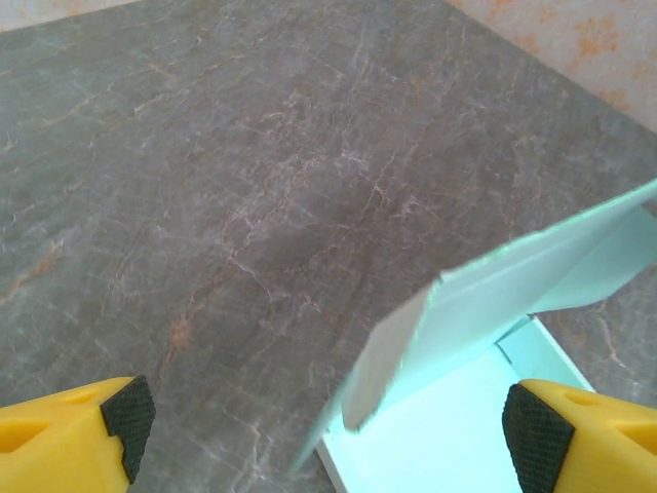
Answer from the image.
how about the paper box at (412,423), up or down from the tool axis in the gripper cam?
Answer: down
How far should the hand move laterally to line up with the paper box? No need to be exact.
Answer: 5 cm to the right
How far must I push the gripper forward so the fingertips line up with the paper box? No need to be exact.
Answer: 10 cm
